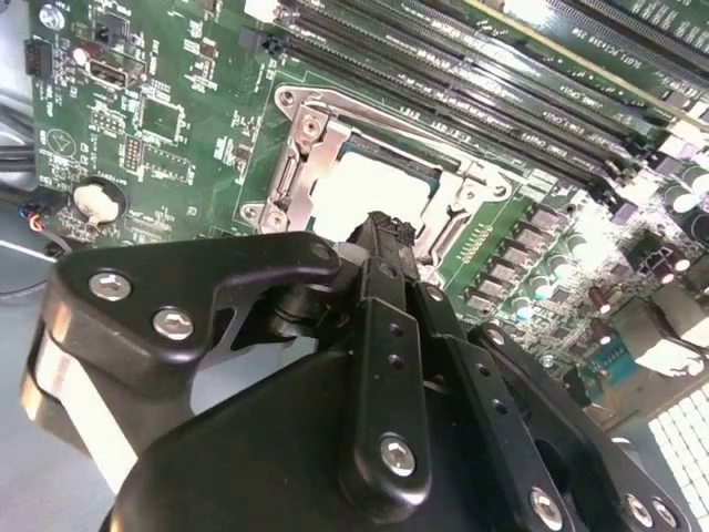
How far from the camera would you say the spot at pixel (171, 218) is, in centimetres?
20.7
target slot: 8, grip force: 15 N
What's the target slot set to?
Slot 8
How far off is the chip at (371, 193) from whoever took this picture, in centimetres?
18.2
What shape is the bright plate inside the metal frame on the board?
It's roughly rectangular, close to square.
Is the camera closer to the spot at pixel (284, 146) than to the spot at pixel (622, 268)? Write 1 for yes and 0 for no.
1
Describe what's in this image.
A black multi-fingered robotic hand is reaching over a green circuit board with a metal-framed processor socket, long black slots and various small components.
Can you tell me which is farther away, the spot at pixel (133, 178) or the spot at pixel (162, 331)?
spot at pixel (133, 178)
